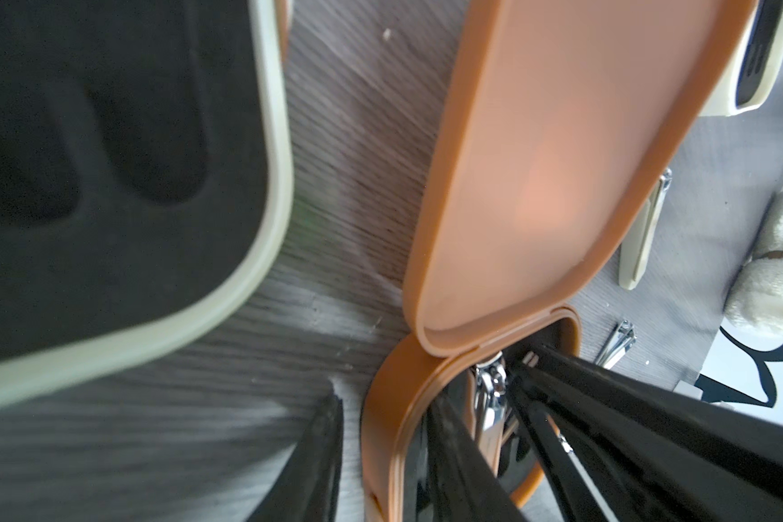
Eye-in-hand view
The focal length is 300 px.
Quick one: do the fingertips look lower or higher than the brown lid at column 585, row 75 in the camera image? lower
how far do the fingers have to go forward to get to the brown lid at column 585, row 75 ~1.5 cm
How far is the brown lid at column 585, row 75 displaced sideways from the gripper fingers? 4.7 cm right
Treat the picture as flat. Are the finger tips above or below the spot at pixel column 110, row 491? above
